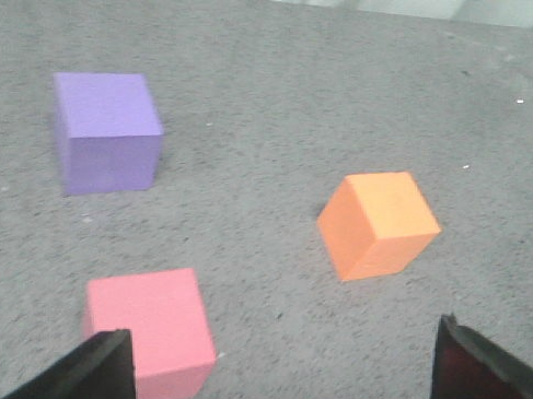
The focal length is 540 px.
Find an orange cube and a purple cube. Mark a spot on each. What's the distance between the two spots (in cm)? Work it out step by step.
Orange cube: at (377, 223), depth ≈ 38.2 cm
Purple cube: at (109, 131), depth ≈ 35.6 cm
Offset across the image ≈ 19.1 cm
Depth offset = 38.2 − 35.6 = 2.6 cm
Total distance = √(offset across the image² + depth offset²) = √(19.1² + 2.6²) = 19.3 cm
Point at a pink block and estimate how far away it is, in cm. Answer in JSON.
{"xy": [158, 305], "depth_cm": 29.7}
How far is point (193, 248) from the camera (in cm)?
39.5
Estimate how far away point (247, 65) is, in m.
0.55
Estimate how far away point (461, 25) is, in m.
0.76
